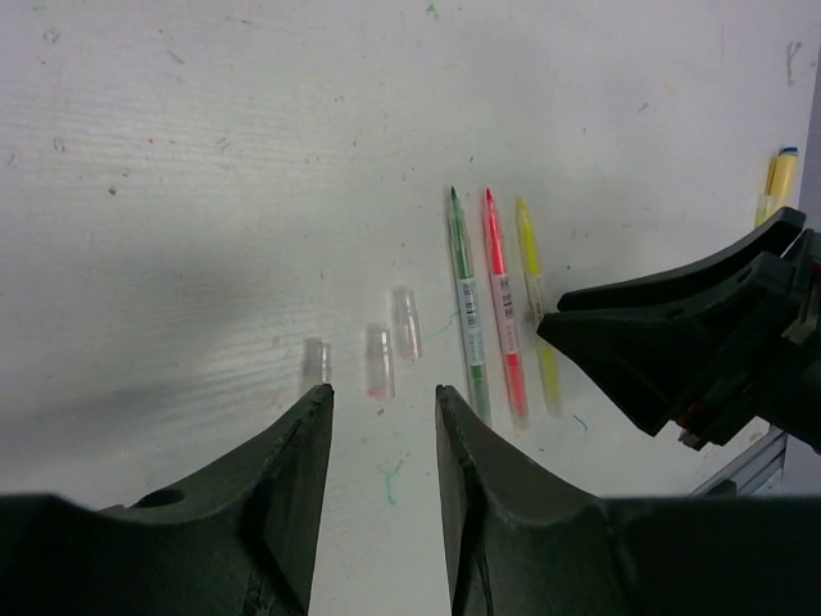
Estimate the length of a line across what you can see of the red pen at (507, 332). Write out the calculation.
Physical size ≈ 14.2 cm
Edge pixels: (485, 192), (523, 426)
Apparent size = sqrt((523 - 485)^2 + (426 - 192)^2) = 237 px
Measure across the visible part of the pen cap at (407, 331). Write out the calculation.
Physical size ≈ 3.7 cm
Edge pixels: (403, 287), (411, 361)
Apparent size = sqrt((411 - 403)^2 + (361 - 287)^2) = 74 px
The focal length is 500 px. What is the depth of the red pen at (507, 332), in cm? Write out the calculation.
Depth = focal length * physical size / apparent size = 500 * 14.2 / 237 = 30.0 cm
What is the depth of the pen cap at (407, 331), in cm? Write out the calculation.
Depth = focal length * physical size / apparent size = 500 * 3.7 / 74 = 25.0 cm
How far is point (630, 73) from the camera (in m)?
0.33
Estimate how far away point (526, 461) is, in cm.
9.3
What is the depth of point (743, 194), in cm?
48.4
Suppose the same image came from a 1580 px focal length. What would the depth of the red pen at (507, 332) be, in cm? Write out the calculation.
Depth = focal length * physical size / apparent size = 1580 * 14.2 / 237 = 94.7 cm
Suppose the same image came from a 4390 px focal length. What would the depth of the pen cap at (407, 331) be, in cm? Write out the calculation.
Depth = focal length * physical size / apparent size = 4390 * 3.7 / 74 = 219.5 cm
